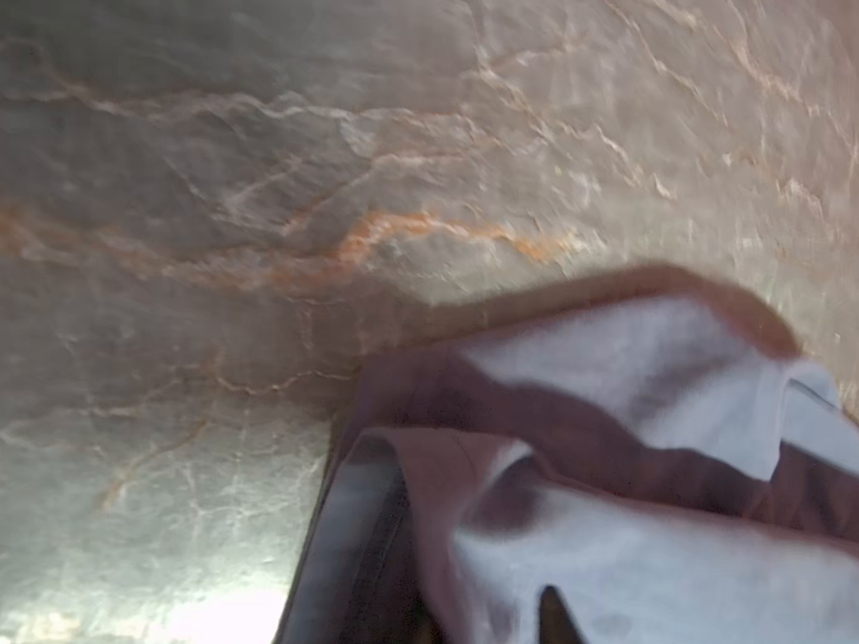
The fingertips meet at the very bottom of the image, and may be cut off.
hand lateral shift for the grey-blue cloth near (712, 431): Right by 0.095 m.
